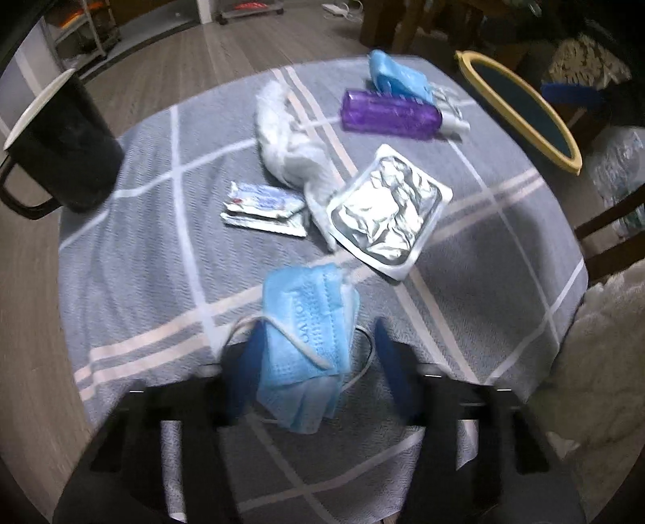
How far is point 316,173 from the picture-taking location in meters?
0.138

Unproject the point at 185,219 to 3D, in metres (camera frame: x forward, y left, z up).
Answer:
(0.152, 0.092, 0.030)

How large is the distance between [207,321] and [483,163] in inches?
10.63

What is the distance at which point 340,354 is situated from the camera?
0.112 metres

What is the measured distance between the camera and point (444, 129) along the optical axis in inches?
7.27

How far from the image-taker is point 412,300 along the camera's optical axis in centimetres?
14.8

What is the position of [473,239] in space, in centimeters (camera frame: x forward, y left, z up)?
(16.5, -11.9, 1.9)

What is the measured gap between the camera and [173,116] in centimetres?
18.1

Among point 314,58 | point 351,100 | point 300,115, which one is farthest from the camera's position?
point 314,58

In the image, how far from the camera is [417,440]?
0.118m

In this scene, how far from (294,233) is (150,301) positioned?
104 mm

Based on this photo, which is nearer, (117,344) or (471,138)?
(117,344)

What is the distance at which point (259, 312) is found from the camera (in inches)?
5.41

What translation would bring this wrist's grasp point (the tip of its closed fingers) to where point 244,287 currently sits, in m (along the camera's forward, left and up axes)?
(0.011, 0.044, 0.021)

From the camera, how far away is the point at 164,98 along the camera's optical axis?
514 millimetres

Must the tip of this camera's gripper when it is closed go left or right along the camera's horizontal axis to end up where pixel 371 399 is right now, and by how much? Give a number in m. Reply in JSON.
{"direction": "right", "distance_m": 0.031}

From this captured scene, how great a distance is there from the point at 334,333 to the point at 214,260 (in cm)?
8.6

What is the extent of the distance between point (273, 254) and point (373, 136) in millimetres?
133

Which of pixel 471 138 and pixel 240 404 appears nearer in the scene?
pixel 240 404

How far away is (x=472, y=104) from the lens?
0.731 ft

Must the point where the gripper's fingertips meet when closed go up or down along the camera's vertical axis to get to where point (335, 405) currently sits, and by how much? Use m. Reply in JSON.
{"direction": "down", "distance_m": 0.038}

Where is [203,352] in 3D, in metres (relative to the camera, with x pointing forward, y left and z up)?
(0.126, 0.067, -0.052)

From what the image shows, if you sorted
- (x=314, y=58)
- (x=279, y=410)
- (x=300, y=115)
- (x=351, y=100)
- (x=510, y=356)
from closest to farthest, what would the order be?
(x=279, y=410)
(x=510, y=356)
(x=351, y=100)
(x=300, y=115)
(x=314, y=58)

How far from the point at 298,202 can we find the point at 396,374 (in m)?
0.115

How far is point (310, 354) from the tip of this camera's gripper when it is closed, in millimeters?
23

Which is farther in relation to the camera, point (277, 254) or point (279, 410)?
point (277, 254)

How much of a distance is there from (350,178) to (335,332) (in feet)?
0.369
